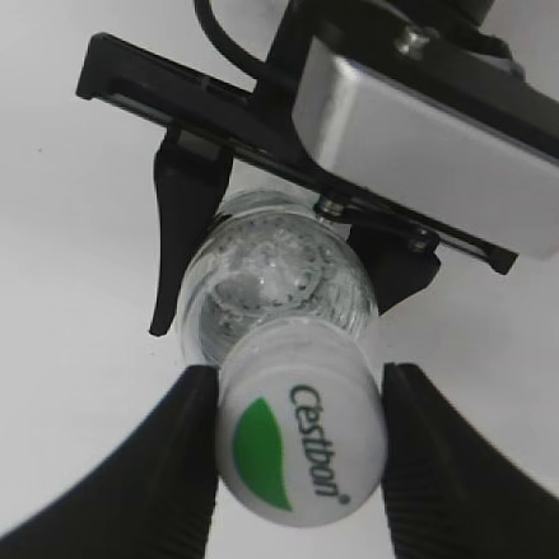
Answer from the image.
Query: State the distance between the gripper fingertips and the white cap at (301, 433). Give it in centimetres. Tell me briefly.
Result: Measured at the fingertips, my distance to the white cap at (301, 433) is 1.6 cm.
